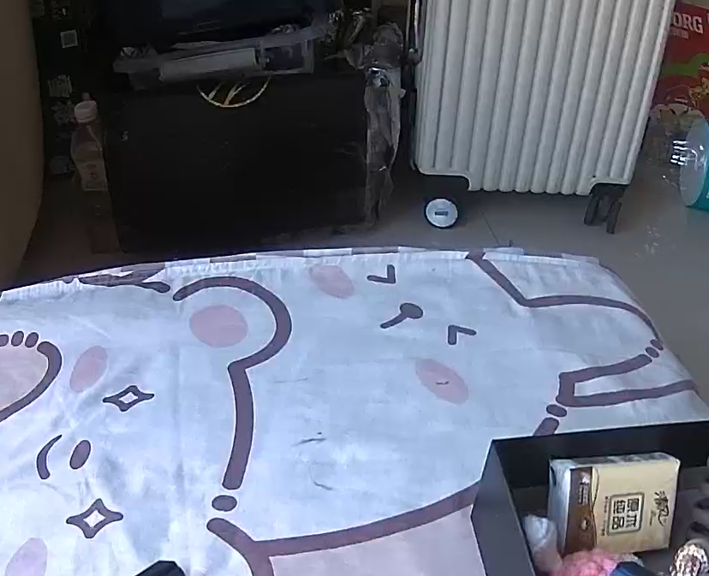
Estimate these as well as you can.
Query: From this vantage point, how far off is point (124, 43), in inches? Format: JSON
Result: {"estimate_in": 33}
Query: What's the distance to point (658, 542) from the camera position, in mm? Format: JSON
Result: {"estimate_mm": 310}
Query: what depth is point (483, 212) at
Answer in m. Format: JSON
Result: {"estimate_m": 0.99}
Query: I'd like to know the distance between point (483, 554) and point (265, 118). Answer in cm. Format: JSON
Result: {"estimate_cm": 62}
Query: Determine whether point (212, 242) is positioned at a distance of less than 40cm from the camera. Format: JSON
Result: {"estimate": false}
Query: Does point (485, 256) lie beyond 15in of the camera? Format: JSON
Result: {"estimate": true}
